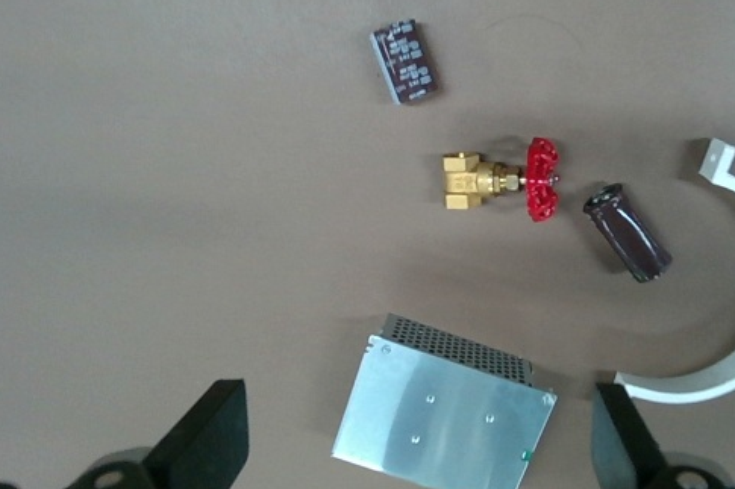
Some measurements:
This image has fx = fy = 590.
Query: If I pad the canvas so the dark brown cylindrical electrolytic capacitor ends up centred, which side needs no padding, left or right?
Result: Left.
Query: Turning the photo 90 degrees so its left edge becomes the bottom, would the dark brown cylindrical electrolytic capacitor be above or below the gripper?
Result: Above.
